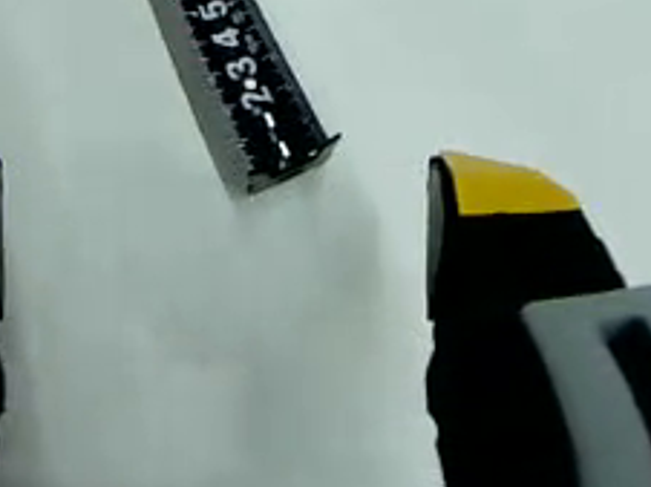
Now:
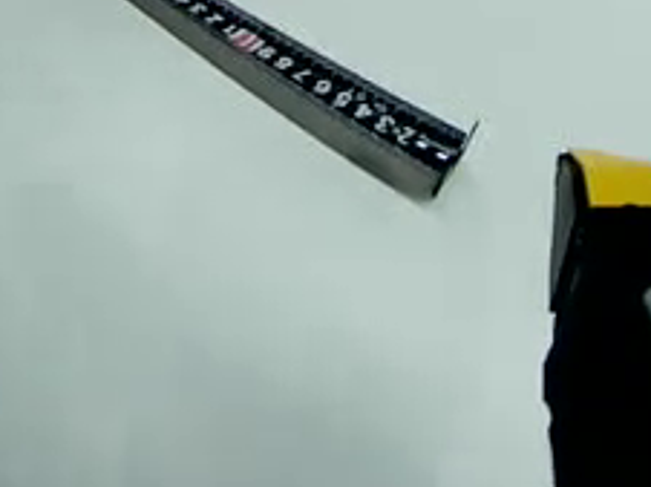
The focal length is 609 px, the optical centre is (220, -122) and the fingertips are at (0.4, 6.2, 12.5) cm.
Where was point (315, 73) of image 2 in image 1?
out of view
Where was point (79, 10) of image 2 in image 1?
out of view
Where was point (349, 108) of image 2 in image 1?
[213, 26]
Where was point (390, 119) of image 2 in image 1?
[252, 65]
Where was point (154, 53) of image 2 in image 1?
out of view
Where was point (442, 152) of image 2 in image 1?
[287, 145]
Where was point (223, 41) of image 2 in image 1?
out of view
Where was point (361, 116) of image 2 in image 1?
[220, 44]
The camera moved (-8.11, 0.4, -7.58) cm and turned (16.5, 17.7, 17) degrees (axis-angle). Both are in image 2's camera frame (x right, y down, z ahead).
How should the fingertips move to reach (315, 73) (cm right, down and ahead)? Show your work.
In image 1: out of view, so can't triangulate
Depth ≈ 23.7 cm
Right of the camera ≈ 3.9 cm
Down from the camera ≈ 7.9 cm
Offset = (right, down, depth) - fingertips = (3.9, 7.9, 23.7) - (0.4, 6.2, 12.5) = (3.5, 1.7, 11.2) cm
Is that point where the fingertips would close? no
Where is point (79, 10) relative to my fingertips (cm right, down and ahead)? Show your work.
In image 1: out of view, so can't triangulate
Depth ≈ 28.4 cm
Right of the camera ≈ -6.8 cm
Down from the camera ≈ 6.4 cm
Offset = (right, down, depth) - fingertips = (-6.8, 6.4, 28.4) - (0.4, 6.2, 12.5) = (-7.2, 0.2, 15.9) cm
Is that point where the fingertips would close? no
